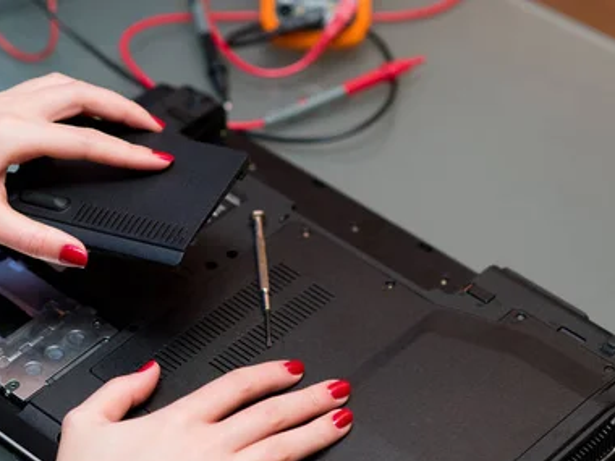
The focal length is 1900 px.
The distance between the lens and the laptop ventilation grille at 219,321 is one thousand fifty-nine millimetres.
